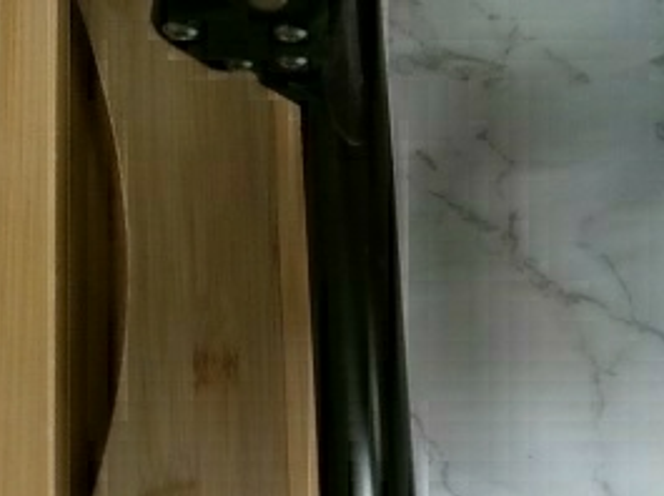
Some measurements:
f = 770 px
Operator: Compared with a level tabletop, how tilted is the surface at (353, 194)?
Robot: approx. 23°
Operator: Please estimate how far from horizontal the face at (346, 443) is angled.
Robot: approx. 1°
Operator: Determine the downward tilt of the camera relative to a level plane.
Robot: approx. 63°
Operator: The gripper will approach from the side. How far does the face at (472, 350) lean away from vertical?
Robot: approx. 90°
